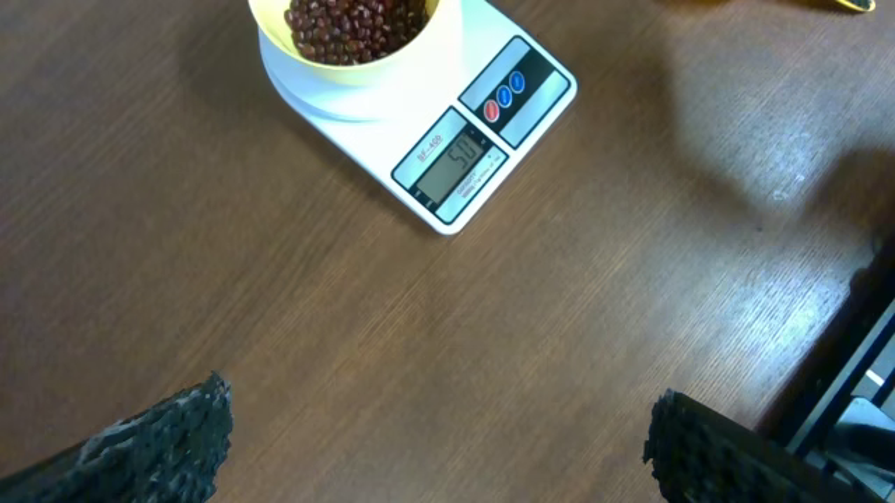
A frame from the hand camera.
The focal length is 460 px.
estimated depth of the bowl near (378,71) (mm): 278
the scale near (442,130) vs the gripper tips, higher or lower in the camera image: higher
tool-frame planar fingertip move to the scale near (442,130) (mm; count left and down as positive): [+3, -9]
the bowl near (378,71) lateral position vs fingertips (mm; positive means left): +42
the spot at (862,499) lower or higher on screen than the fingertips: lower
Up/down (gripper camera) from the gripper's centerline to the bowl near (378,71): up
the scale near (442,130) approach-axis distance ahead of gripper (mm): 254
